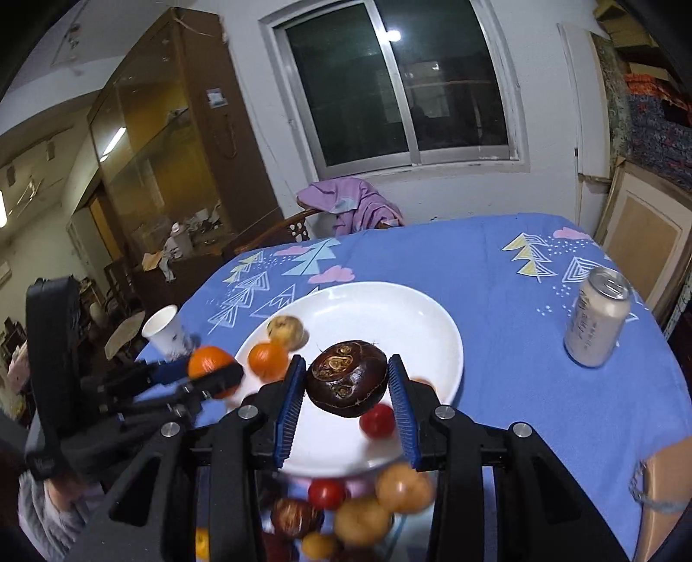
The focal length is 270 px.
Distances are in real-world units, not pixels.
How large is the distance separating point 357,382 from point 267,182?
150.2 centimetres

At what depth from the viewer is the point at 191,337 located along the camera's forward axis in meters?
0.43

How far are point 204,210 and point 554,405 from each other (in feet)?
5.32

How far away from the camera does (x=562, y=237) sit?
363 mm

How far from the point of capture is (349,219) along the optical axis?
3.549ft

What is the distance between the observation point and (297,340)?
12.50 inches

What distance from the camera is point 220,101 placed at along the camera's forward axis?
37.12 inches

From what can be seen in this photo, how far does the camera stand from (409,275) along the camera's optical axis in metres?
0.41

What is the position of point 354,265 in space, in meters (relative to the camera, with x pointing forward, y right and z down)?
(0.476, 0.011, -0.053)

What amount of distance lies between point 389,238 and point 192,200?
1.24 metres

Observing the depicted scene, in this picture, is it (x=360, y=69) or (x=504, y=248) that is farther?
(x=360, y=69)

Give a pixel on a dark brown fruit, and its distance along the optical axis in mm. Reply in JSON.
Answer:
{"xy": [346, 376], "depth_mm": 112}

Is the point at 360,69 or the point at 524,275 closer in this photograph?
the point at 524,275

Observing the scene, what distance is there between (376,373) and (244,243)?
122.9 centimetres

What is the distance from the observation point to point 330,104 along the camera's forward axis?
1194 mm

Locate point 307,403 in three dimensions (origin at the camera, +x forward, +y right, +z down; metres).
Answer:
(0.260, -0.042, 0.113)

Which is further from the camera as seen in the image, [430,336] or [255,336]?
[255,336]

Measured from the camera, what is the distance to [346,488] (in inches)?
6.70
